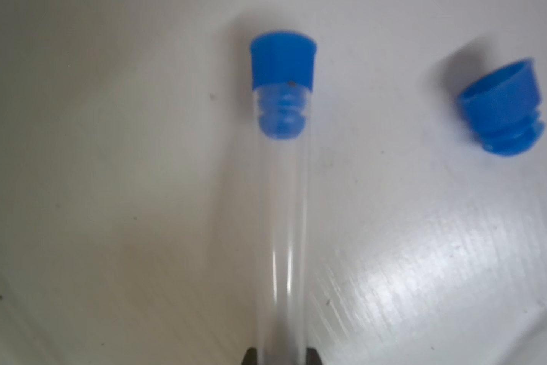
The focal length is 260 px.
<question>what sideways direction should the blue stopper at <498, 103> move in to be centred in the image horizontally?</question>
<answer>Left.</answer>
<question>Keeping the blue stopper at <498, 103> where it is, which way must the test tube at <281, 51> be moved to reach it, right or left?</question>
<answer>Right.</answer>
